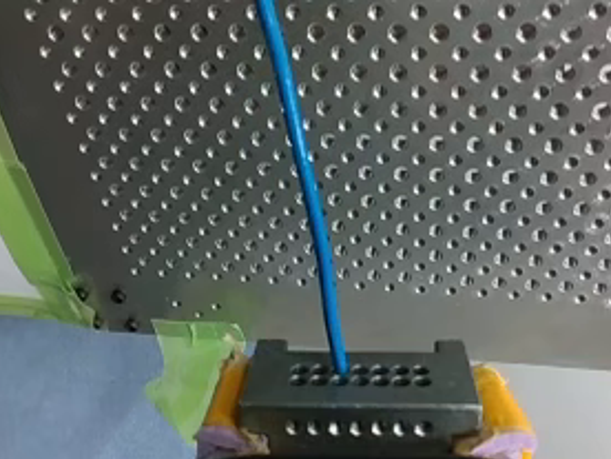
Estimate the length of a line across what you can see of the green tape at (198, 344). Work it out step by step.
Real size ~ 8.7 cm
Opposite edges: (187, 441), (199, 325)
Size in pixels = sqrt((199 - 187)**2 + (441 - 325)**2) = 117 px
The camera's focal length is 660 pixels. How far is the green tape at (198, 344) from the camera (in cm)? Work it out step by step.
Depth = focal length * real size / size in pixels = 660 * 8.7 / 117 = 49.1 cm
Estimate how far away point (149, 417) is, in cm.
68.3
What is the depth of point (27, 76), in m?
0.372
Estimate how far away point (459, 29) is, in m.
0.314
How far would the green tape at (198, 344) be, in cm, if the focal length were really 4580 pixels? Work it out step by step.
Depth = focal length * real size / size in pixels = 4580 * 8.7 / 117 = 340.6 cm
